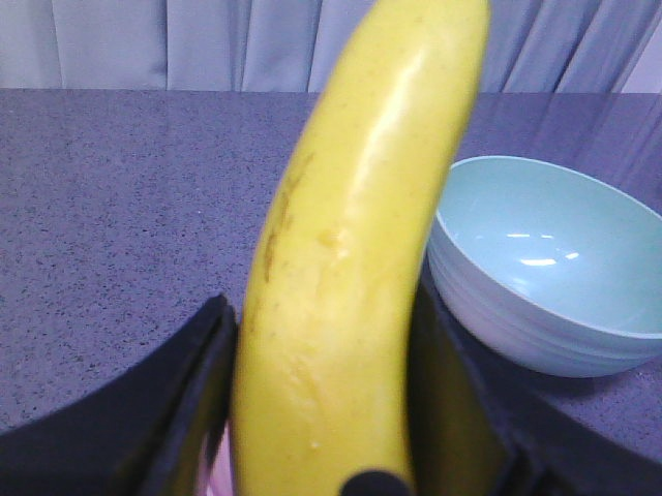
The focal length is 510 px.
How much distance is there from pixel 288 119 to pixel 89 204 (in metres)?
0.277

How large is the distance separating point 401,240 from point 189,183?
0.415 m

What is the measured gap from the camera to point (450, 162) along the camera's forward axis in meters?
0.119

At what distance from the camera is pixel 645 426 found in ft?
1.173

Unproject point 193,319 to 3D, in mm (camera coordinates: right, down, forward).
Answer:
(-28, 19, 104)

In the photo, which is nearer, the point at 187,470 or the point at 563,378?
the point at 187,470

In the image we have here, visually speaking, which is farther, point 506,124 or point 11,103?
point 506,124

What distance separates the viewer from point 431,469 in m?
0.095

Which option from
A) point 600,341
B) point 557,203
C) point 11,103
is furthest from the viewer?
point 11,103

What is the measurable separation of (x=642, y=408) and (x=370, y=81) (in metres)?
0.374

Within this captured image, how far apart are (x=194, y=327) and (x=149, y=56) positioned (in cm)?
58.1

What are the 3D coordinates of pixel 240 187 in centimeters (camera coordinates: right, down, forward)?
(-9.0, -3.7, 50.1)

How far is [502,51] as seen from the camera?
2.632 ft

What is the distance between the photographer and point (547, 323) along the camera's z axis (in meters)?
0.295

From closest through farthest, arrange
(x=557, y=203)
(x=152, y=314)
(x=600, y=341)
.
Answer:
1. (x=600, y=341)
2. (x=152, y=314)
3. (x=557, y=203)

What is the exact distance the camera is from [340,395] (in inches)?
3.75

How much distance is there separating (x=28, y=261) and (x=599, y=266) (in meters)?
0.449

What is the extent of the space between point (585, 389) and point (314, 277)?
35.2 centimetres

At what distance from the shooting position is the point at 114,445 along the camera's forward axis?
0.064m

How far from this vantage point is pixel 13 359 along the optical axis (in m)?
0.312

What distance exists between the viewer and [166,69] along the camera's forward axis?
24.54 inches

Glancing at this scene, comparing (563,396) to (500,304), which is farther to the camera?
(563,396)

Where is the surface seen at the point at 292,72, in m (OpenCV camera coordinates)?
(-0.055, -0.210, 0.700)
